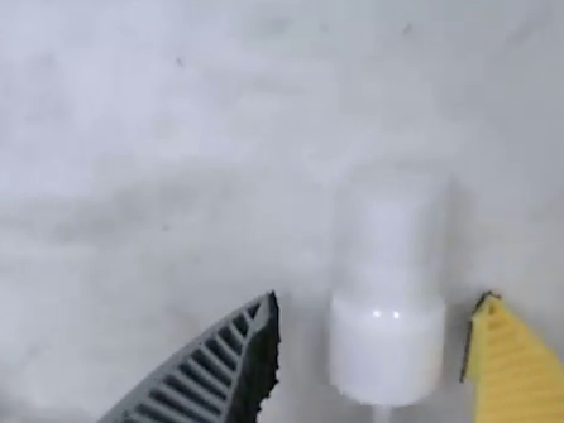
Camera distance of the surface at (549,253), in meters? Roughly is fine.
0.12
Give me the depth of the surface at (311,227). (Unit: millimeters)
129
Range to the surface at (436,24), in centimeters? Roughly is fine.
11
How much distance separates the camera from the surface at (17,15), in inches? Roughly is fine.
5
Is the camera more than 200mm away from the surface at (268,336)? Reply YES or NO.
NO
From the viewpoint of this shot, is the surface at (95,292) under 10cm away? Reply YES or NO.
NO
